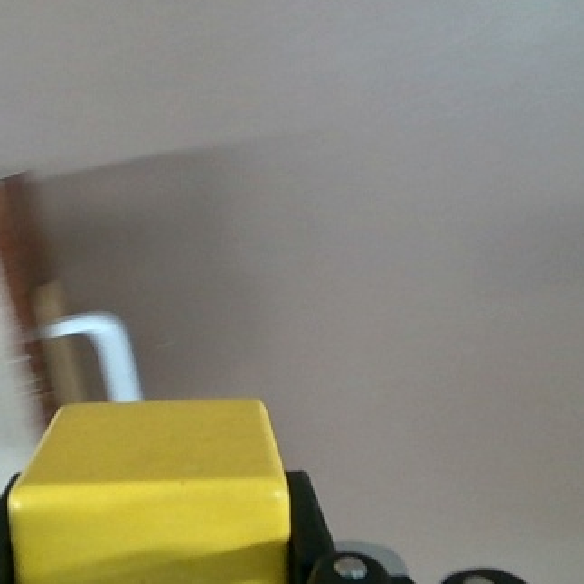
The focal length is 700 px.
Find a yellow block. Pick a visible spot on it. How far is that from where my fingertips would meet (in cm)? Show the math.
Where the fingertips would meet: at (161, 505), depth ≈ 16.4 cm
Yellow block: at (152, 505), depth ≈ 12.4 cm
Ahead = object depth - fingertip depth = 12.4 - 16.4 = -4.0 cm
Right of the fingertips ≈ 0.1 cm
Down from the fingertips ≈ -1.4 cm
Total distance = sqrt(ahead^2 + right^2 + down^2) = sqrt((-4.0)^2 + 0.1^2 + (-1.4)^2) = 4.2 cm
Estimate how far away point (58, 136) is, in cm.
48.5
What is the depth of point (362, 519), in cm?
52.7
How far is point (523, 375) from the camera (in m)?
0.501
